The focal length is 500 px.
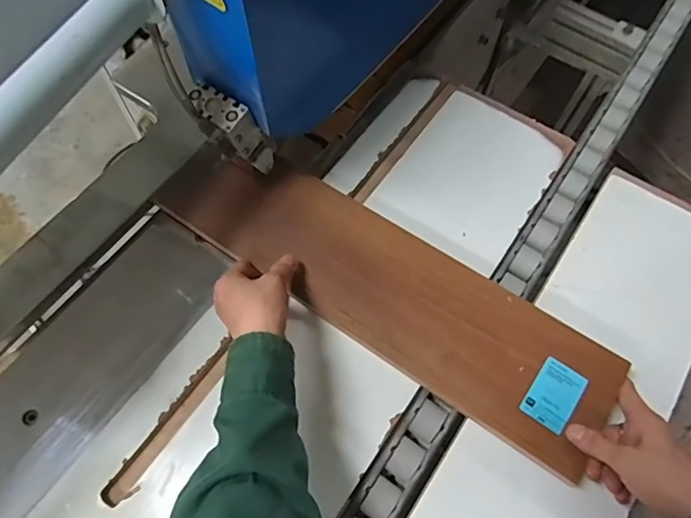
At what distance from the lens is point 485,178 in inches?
23.24

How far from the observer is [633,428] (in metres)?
0.41

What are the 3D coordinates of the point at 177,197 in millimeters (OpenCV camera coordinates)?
(-187, -69, 552)

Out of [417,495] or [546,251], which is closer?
[417,495]

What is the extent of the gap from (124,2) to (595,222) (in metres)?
0.52

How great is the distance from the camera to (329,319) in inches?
19.90

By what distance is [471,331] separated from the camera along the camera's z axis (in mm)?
488

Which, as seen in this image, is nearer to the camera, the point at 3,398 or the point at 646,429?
the point at 646,429

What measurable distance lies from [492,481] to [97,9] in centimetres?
49.4

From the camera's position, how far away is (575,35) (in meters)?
0.96

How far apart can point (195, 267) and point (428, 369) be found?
33.1cm

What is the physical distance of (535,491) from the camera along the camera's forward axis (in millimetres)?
456

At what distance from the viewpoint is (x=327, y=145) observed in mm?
622

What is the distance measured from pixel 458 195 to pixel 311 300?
21.3cm

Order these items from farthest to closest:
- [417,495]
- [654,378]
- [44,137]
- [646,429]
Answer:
[44,137] → [654,378] → [417,495] → [646,429]

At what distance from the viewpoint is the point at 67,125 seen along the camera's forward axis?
1.93m

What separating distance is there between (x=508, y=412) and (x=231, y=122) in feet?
1.21

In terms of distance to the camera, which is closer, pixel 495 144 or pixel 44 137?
pixel 495 144

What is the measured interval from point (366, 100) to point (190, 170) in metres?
0.25

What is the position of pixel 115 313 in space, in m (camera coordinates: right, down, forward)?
(-0.254, 0.060, 0.547)

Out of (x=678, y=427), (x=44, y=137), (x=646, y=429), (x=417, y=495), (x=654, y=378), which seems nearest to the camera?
(x=646, y=429)

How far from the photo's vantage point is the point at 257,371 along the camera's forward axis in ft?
1.22

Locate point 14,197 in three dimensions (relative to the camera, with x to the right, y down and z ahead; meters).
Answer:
(-1.160, -0.214, 1.738)
